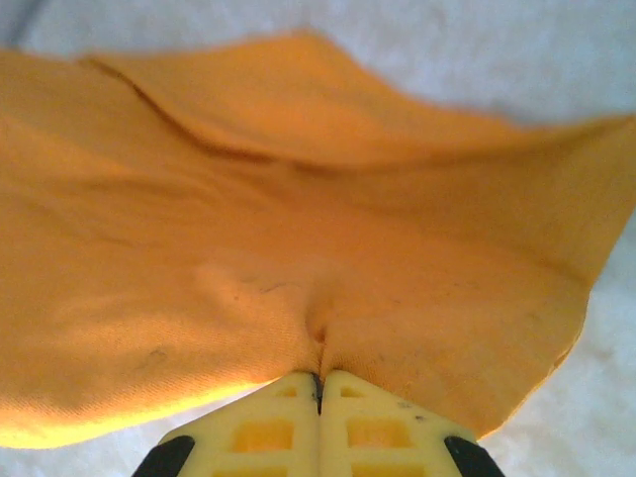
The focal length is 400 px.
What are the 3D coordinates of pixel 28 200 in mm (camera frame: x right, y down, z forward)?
(-202, -26, 275)

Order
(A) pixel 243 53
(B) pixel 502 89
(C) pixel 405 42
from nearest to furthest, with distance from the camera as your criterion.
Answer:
(B) pixel 502 89 → (C) pixel 405 42 → (A) pixel 243 53

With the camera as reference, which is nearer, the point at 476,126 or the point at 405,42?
the point at 476,126

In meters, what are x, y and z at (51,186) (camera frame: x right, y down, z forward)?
(-0.193, -0.038, 0.286)

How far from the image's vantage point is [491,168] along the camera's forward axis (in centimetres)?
30.8

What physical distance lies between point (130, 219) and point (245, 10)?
275mm

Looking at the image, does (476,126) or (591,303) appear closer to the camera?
(591,303)

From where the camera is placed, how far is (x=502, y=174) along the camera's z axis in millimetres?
306

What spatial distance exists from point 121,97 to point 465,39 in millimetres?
314

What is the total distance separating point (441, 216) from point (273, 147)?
0.493 ft

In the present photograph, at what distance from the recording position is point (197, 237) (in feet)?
0.94

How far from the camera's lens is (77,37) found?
492 millimetres

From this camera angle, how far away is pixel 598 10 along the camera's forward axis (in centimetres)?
32.2

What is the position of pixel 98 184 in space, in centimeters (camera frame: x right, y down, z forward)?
(-16.6, -4.1, 29.9)

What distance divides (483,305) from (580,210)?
10.9 cm

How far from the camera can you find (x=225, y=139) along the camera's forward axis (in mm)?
342

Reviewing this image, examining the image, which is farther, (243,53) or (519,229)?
(243,53)

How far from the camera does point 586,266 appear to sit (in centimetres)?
27.6

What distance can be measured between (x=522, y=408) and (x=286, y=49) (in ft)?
1.20

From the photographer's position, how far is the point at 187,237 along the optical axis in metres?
0.29

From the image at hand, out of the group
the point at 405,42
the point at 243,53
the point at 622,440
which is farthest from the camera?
the point at 243,53

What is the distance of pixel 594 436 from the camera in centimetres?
25.4

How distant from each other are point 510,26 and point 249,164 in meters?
0.25
